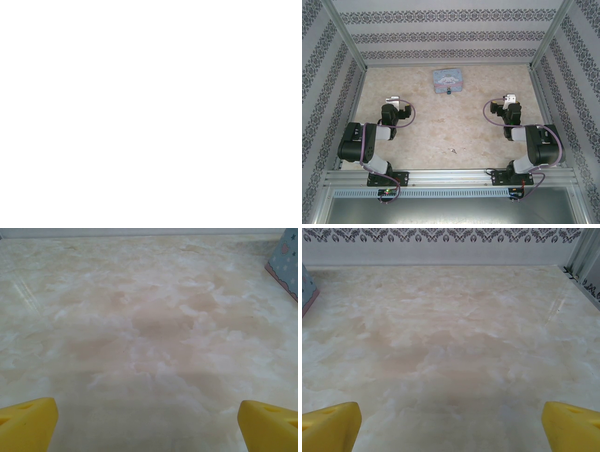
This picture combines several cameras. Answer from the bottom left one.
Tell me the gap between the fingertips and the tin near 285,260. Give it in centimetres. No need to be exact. approx. 28cm
